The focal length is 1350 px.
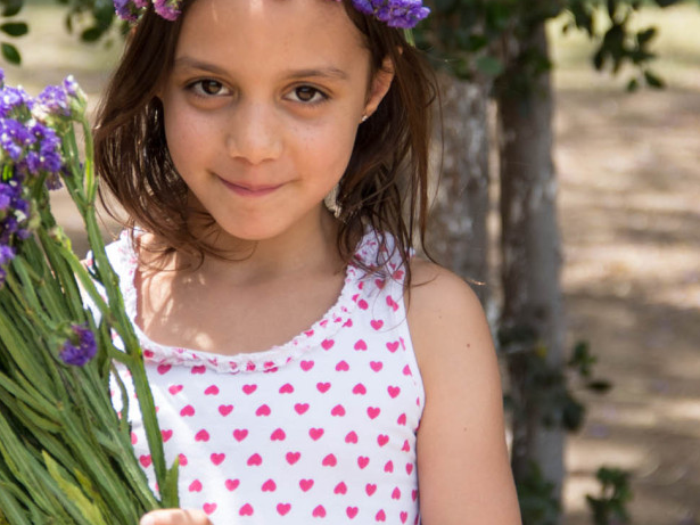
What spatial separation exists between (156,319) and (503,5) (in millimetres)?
940

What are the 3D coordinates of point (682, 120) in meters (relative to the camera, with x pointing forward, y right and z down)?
(7.99, 1.95, -0.84)

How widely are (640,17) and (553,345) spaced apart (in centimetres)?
637

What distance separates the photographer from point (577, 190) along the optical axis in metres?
6.92

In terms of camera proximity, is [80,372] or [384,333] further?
[384,333]

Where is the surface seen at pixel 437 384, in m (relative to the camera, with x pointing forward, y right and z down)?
(1.76, 0.11, 0.16)

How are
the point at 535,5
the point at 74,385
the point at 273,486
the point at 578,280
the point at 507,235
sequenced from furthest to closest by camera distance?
the point at 578,280 > the point at 507,235 > the point at 535,5 > the point at 273,486 > the point at 74,385

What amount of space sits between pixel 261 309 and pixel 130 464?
0.42 m

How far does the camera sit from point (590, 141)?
7.60m

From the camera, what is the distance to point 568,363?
3074 mm

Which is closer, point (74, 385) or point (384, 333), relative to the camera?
point (74, 385)

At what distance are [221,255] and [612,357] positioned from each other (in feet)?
11.1

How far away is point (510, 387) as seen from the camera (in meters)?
3.13

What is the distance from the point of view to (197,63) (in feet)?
5.47

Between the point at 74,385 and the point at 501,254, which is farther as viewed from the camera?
the point at 501,254

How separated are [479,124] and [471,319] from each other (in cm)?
100

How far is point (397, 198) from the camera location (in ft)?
6.47

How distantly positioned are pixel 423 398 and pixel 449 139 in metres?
1.05

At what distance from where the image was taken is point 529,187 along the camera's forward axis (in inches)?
121

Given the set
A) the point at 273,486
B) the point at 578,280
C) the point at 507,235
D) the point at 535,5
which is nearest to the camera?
the point at 273,486

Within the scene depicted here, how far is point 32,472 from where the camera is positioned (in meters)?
1.42

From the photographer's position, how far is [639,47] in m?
2.84

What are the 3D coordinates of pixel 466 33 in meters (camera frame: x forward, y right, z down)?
(2.42, 0.21, -0.41)
